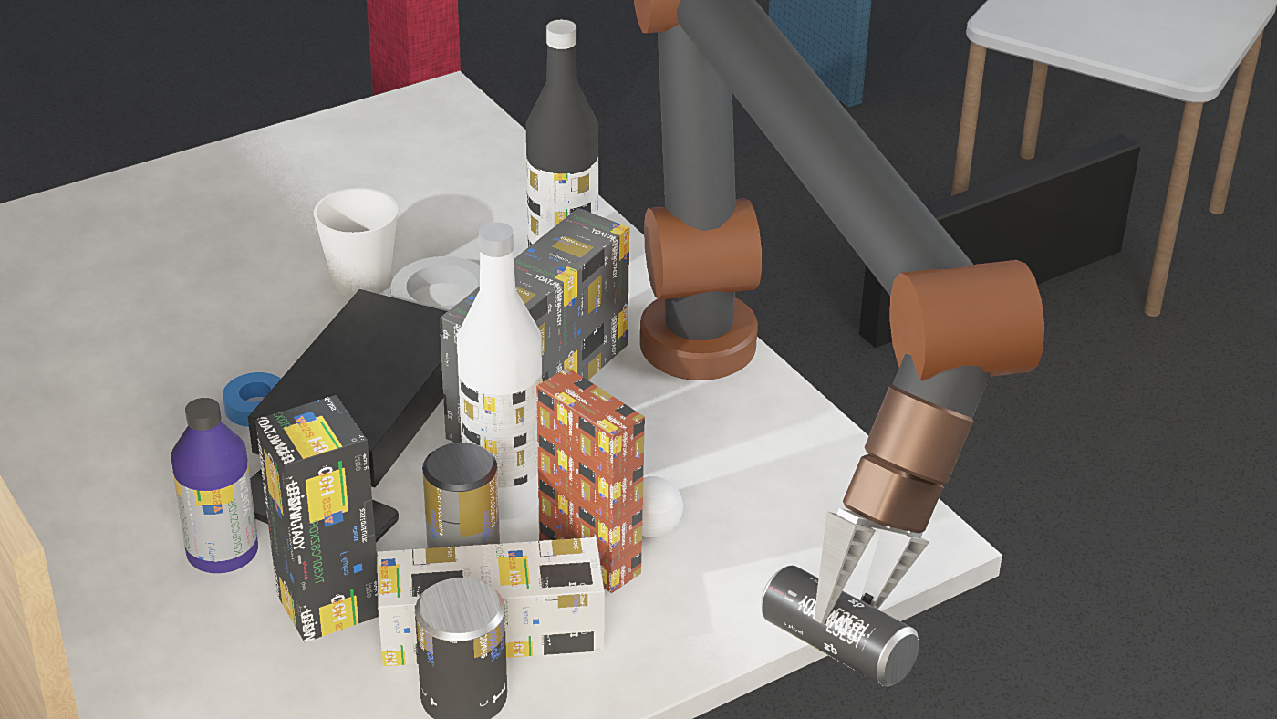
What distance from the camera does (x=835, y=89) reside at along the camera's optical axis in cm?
426.1

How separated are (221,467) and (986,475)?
175.9cm

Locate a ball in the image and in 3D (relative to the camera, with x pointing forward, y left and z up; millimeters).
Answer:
(659, 506), at (1925, -20, -135)

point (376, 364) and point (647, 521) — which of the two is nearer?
point (647, 521)

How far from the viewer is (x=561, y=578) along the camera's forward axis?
181.0 cm

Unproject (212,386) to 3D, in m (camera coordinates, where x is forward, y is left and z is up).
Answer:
(2.131, 0.432, -0.027)

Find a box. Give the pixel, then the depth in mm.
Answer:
[591,472], 1836 mm

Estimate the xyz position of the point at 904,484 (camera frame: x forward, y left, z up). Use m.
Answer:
(1.702, -0.216, -0.102)

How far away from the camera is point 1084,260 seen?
12.463ft

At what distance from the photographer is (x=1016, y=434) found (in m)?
3.42

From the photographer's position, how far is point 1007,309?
5.538 feet

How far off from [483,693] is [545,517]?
227mm

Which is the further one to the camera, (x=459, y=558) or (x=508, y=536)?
(x=508, y=536)

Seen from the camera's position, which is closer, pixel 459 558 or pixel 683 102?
pixel 459 558

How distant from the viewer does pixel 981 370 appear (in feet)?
5.60

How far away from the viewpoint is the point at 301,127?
253.6 cm

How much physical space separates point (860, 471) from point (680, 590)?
26.3 cm

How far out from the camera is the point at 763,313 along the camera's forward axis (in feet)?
12.08

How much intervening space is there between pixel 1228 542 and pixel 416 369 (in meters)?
1.63
